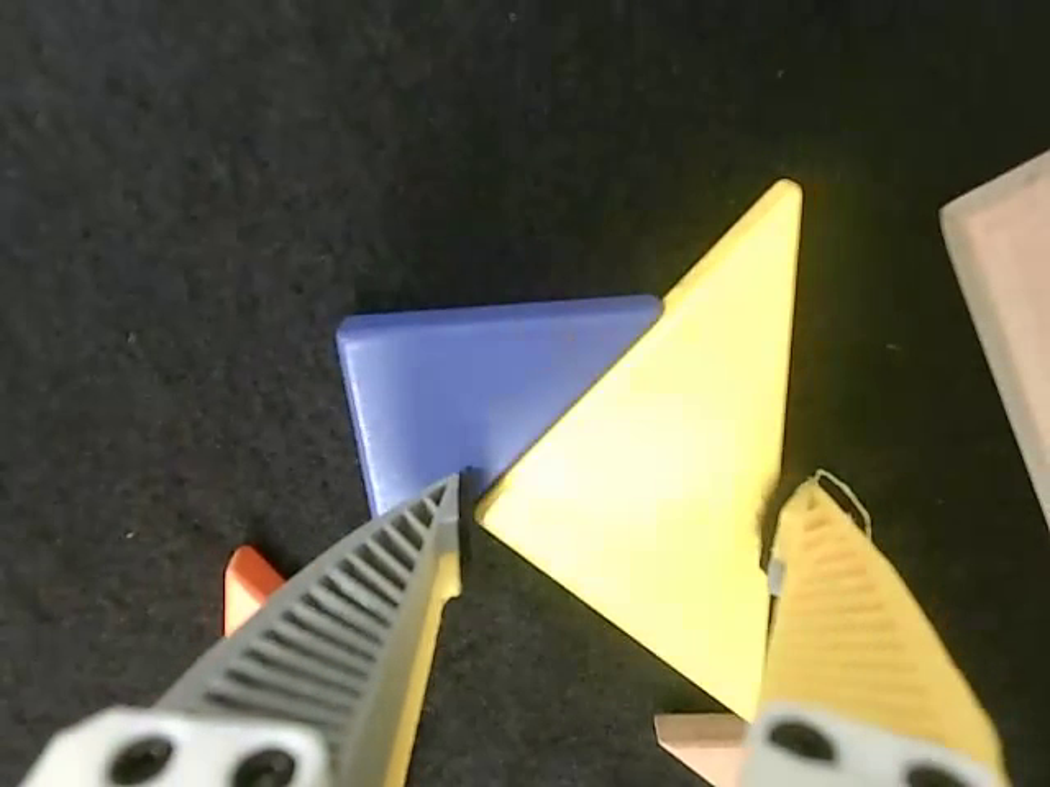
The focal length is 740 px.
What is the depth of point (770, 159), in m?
0.110
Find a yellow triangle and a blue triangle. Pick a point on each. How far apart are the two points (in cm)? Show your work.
Yellow triangle: pixel (635, 499), depth ≈ 12.1 cm
Blue triangle: pixel (453, 389), depth ≈ 11.7 cm
Gap across the image ≈ 3.5 cm
Depth gap = 12.1 - 11.7 = 0.4 cm
Total distance = √(gap across the image² + depth gap²) = √(3.5² + 0.4²) = 3.5 cm
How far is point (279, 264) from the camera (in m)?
0.118
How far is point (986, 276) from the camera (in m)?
0.111
